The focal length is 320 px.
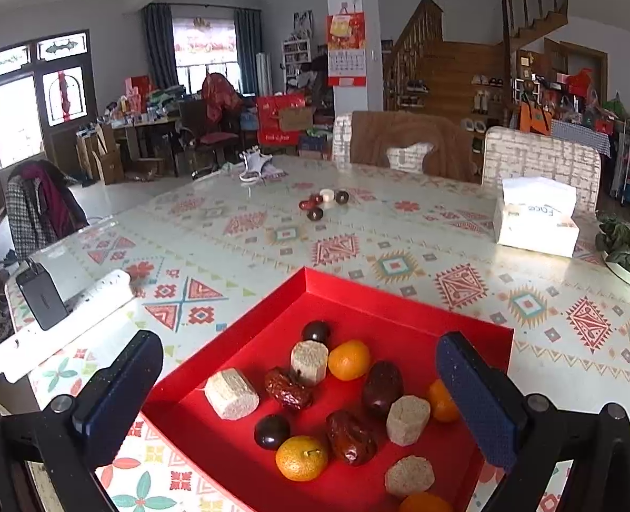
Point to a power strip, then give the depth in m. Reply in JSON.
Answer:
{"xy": [64, 325], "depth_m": 0.287}

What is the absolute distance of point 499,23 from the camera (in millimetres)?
3446

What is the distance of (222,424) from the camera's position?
0.740 feet

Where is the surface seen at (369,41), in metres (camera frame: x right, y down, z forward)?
(0.475, -1.776, 2.243)

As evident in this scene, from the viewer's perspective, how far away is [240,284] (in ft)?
1.316

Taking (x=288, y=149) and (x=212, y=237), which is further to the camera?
(x=288, y=149)

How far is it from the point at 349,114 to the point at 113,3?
215.24 inches

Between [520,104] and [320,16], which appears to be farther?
[320,16]

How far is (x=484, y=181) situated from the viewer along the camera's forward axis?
877mm

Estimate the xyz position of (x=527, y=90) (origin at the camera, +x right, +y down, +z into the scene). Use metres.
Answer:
(1.804, -1.343, 2.012)

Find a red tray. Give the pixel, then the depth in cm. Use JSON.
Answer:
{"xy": [400, 304], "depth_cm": 31.2}

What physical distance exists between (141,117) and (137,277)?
4.002 metres

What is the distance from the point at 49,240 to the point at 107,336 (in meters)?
0.853

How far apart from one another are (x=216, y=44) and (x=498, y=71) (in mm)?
5384

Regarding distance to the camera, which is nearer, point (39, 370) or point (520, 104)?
point (39, 370)

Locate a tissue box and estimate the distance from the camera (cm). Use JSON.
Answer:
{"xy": [536, 217], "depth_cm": 40.7}

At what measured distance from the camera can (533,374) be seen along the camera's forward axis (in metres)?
0.244

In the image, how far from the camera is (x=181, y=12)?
4493 mm

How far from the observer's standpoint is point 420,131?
917 mm

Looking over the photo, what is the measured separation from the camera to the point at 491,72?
121.06 inches
